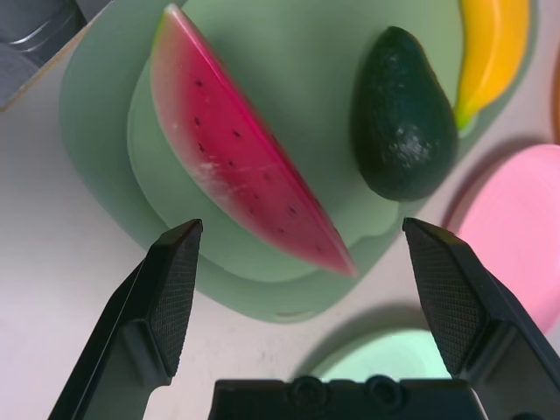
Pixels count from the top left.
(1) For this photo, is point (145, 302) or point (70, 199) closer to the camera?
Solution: point (145, 302)
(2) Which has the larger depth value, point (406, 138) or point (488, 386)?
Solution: point (406, 138)
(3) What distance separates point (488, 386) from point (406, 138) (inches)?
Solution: 5.1
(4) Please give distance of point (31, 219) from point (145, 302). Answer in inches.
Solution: 4.5
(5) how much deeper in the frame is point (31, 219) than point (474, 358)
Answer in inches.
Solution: 3.1
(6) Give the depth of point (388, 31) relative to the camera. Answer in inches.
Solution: 7.8
